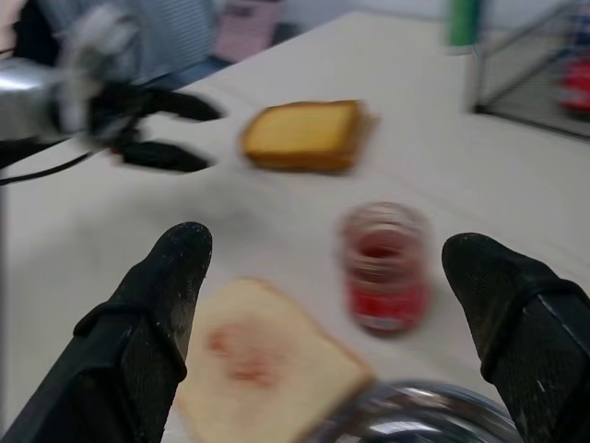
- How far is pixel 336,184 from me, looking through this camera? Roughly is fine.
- about 38 cm
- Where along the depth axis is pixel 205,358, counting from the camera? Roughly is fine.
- about 26 cm
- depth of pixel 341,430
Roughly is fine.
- about 20 cm
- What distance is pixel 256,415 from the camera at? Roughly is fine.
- about 22 cm
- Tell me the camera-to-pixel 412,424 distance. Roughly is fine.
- about 20 cm
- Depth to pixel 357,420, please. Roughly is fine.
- about 20 cm
